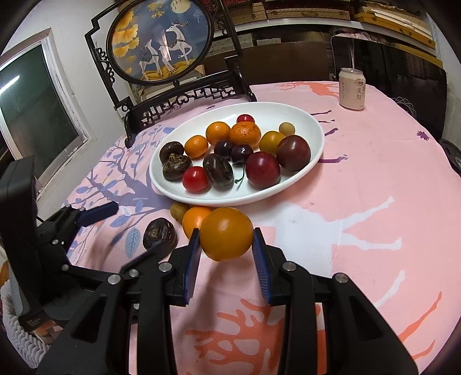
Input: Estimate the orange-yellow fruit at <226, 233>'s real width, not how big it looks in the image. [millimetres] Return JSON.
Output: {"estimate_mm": 34}
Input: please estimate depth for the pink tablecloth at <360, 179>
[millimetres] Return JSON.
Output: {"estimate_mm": 168}
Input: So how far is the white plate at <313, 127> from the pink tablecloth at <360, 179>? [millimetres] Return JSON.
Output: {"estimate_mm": 99}
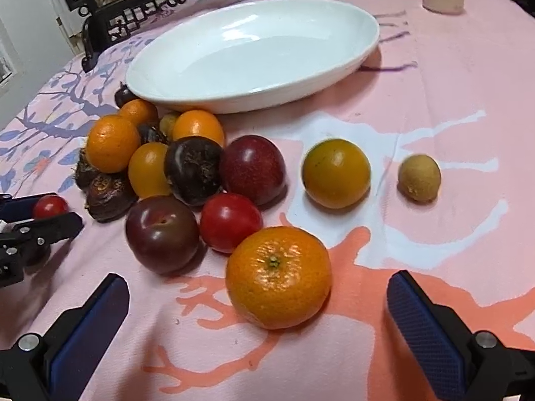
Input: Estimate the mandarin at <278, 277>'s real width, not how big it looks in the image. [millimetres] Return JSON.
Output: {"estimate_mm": 43}
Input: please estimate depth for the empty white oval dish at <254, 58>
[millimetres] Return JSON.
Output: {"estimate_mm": 305}
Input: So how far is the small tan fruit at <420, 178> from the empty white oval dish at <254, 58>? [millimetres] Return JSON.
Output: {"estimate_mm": 223}
